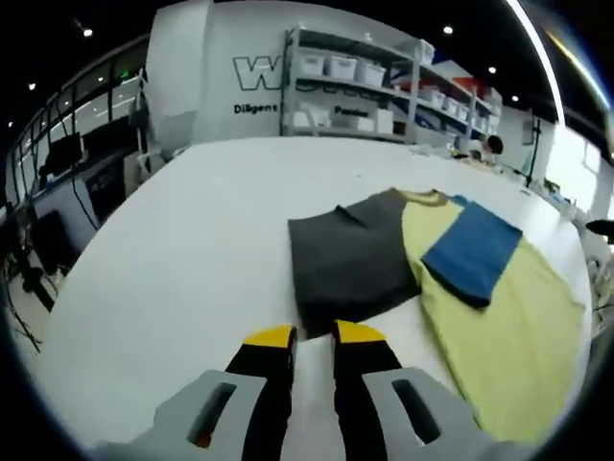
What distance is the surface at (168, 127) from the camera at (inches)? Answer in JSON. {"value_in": 57.0}
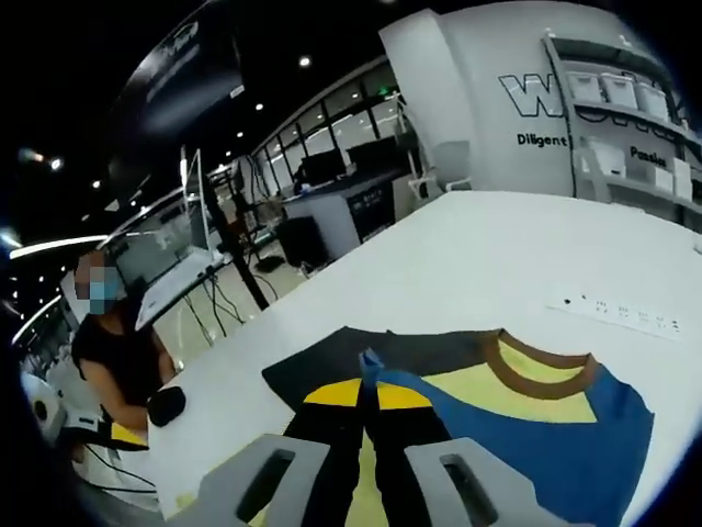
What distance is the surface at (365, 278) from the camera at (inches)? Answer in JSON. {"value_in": 17.6}
